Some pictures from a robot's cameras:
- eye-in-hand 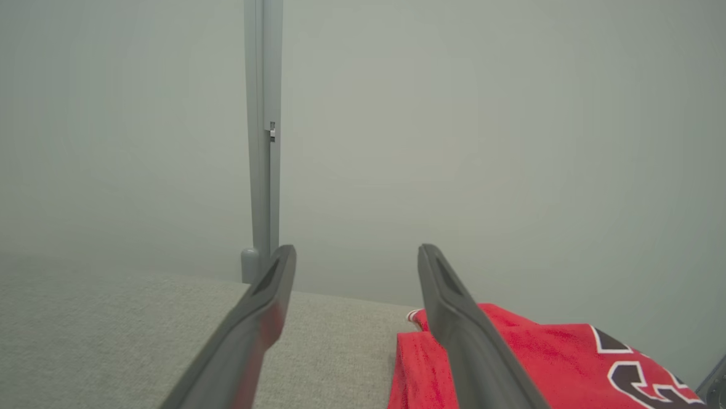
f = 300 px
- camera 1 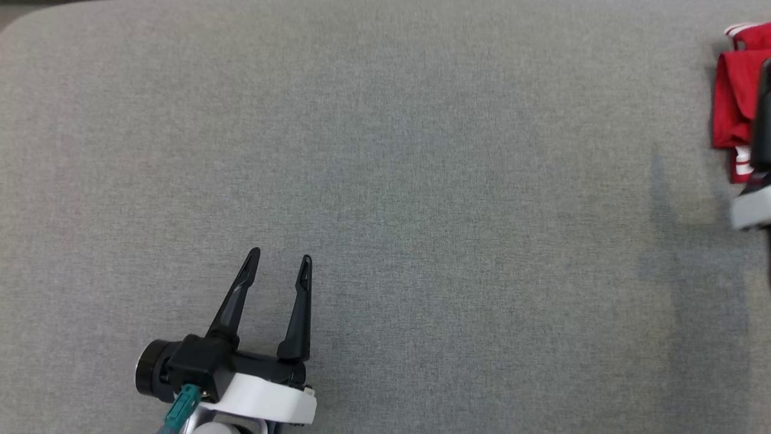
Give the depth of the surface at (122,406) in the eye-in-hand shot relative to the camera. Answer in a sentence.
The z-distance from the camera to the surface at (122,406) in the eye-in-hand shot is 17.8 cm.
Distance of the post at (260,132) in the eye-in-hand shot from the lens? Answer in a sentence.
The camera sees the post at (260,132) in the eye-in-hand shot at a depth of 54.5 cm.
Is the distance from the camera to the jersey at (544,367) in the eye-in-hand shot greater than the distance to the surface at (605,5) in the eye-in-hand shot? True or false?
False.
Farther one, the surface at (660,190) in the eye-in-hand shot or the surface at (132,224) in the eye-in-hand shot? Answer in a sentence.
Between the surface at (660,190) in the eye-in-hand shot and the surface at (132,224) in the eye-in-hand shot, the object deeper in the scene is the surface at (132,224) in the eye-in-hand shot.
